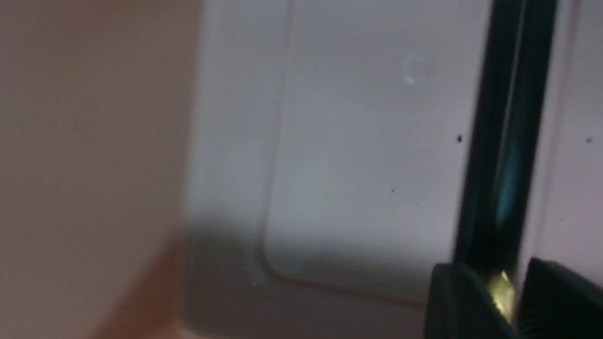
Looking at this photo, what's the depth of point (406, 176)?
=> 0.192 m
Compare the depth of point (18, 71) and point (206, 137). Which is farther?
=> point (206, 137)
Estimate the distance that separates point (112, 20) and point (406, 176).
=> 0.114 m
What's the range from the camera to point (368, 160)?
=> 0.194 m
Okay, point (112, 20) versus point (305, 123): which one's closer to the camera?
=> point (112, 20)
